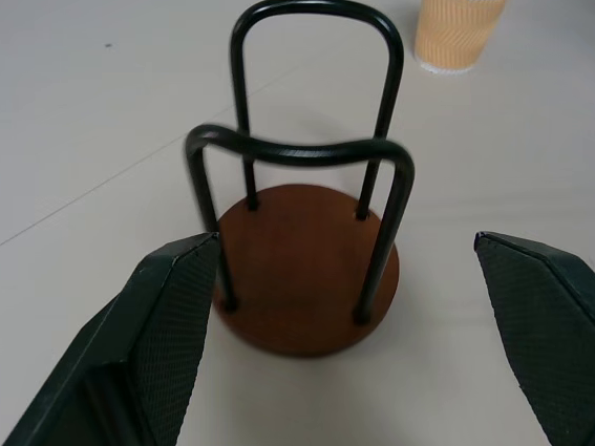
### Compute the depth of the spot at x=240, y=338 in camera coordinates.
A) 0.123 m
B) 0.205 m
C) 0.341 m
B

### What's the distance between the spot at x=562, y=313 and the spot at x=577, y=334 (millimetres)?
5 mm

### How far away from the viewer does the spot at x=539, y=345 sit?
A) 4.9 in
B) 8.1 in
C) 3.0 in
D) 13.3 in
C

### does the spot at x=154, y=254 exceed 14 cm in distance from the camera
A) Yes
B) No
B

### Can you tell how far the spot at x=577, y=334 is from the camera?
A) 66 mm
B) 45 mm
A

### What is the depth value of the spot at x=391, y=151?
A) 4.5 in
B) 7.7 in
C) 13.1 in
A

